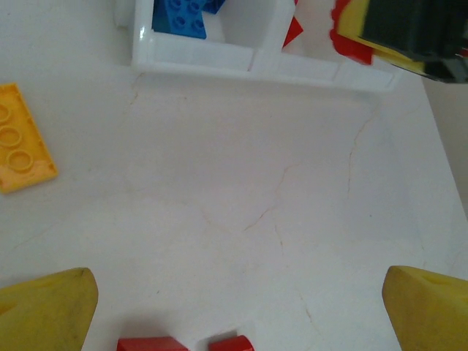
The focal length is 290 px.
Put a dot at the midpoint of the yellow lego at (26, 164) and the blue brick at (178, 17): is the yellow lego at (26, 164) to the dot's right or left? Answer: left
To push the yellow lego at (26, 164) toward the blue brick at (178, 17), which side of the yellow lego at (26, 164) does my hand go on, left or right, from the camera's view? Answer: left
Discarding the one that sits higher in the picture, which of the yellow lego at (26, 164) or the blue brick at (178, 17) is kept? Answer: the yellow lego
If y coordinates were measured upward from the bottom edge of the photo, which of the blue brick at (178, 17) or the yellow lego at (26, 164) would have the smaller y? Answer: the yellow lego
